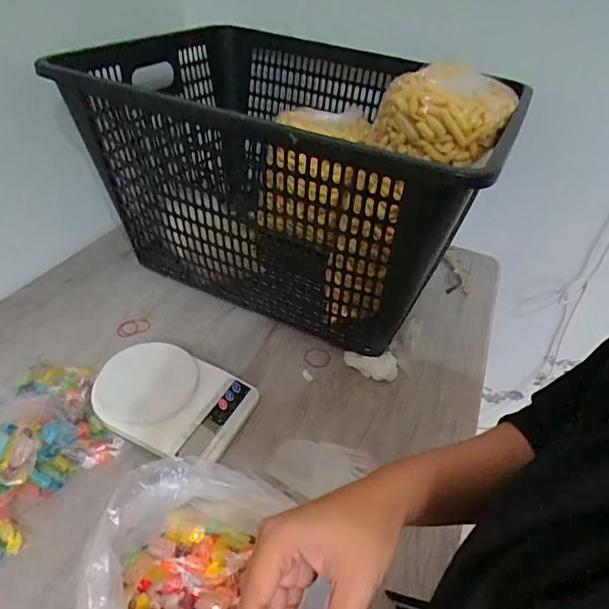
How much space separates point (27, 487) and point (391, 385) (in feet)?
1.423

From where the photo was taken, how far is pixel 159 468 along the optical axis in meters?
0.385

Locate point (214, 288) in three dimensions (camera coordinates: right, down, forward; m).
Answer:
(-0.141, -0.025, 0.711)

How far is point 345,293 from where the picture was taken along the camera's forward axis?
565mm

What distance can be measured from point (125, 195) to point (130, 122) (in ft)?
0.421

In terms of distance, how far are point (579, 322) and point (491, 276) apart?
28.7 centimetres

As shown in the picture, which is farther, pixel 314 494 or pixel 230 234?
pixel 230 234

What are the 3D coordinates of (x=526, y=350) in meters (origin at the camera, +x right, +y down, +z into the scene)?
(0.503, 0.104, 1.027)

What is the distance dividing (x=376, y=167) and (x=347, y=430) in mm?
314

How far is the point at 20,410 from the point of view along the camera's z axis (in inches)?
19.44

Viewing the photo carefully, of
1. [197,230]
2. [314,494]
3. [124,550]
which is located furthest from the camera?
[197,230]

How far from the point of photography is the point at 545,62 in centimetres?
59.9

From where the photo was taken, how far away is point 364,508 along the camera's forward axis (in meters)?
0.270

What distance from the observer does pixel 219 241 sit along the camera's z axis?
604 millimetres

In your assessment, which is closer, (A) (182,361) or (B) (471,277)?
(A) (182,361)

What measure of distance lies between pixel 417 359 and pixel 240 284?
0.277 m

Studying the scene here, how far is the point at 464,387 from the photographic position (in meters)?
0.624

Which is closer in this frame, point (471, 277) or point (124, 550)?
point (124, 550)

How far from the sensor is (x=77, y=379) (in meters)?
0.558

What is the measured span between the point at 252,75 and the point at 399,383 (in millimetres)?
633

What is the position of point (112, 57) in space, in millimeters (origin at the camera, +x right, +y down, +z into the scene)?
(-276, -355, 652)

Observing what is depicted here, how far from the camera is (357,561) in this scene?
242 millimetres

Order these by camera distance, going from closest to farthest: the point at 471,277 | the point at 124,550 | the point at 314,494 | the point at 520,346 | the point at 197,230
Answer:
the point at 124,550
the point at 314,494
the point at 197,230
the point at 471,277
the point at 520,346
